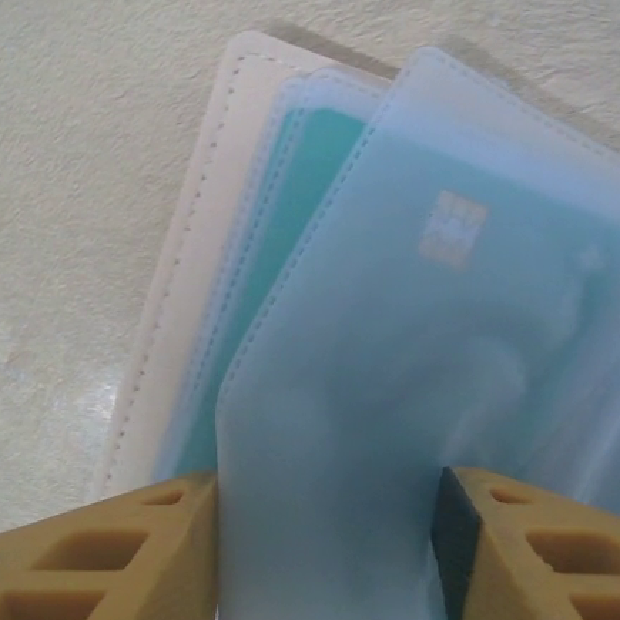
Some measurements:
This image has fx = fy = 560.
Need the left-right offset of the teal credit card at [510, 312] wrt the fingertips.
A: 2.8 cm to the left B: 2.8 cm to the right
=> B
From the fingertips, how would one move along the gripper's axes to arrive at the card holder at [187, 282]?
A: 2.8 cm to the right, 2.7 cm up, 2.5 cm forward B: 2.8 cm to the left, 2.7 cm down, 2.5 cm forward C: 2.8 cm to the right, 2.7 cm down, 2.5 cm forward D: 2.8 cm to the left, 2.7 cm up, 2.5 cm forward
=> D
Gripper vs the teal credit card at [510, 312] in the camera picture: move up or move down to point straight at it?
A: up B: down
=> A
Find the depth of the teal credit card at [510, 312].
A: 9.1 cm B: 13.1 cm
=> A
